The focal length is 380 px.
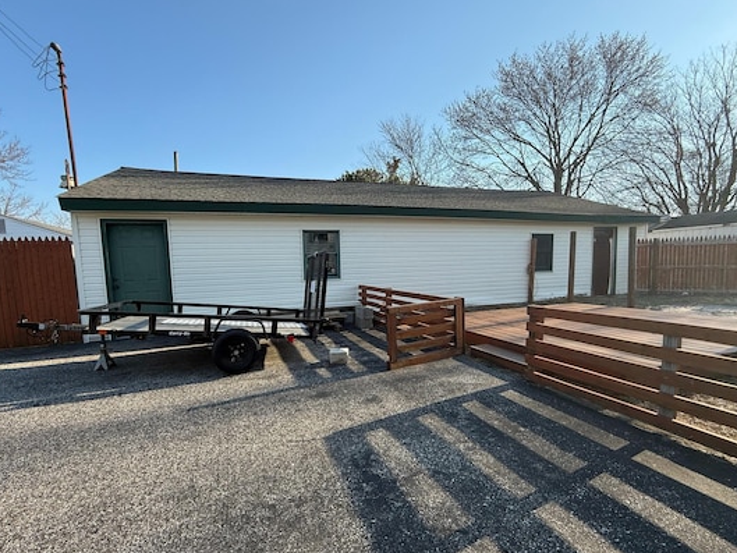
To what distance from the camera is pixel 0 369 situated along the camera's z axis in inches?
223

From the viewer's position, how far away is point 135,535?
212cm

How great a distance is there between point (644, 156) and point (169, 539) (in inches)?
1244

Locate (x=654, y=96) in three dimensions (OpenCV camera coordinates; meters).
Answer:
(15.68, -9.80, 21.83)

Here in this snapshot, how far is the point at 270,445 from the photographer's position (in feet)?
10.6

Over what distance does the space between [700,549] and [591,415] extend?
1784mm

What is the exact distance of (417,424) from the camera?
3.63 metres

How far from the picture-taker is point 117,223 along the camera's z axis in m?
7.44

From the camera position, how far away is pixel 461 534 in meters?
2.12

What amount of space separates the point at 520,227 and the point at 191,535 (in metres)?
10.7

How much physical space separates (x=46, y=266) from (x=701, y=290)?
1919 cm

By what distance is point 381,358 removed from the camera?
237 inches

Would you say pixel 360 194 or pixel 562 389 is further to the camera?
pixel 360 194

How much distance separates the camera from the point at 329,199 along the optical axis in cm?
917

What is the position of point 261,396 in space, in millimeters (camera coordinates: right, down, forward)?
(-1282, 1438, 4456)

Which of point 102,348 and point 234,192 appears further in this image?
point 234,192

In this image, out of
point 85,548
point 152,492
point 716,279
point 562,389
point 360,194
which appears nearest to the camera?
point 85,548

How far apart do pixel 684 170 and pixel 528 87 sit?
13.5 meters

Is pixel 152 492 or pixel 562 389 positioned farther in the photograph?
pixel 562 389

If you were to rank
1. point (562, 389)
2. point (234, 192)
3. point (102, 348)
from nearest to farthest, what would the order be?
point (562, 389)
point (102, 348)
point (234, 192)

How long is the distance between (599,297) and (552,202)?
342 cm

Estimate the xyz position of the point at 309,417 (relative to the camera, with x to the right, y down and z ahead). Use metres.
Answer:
(-0.60, 1.45, 3.83)

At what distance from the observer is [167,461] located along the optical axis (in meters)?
2.96
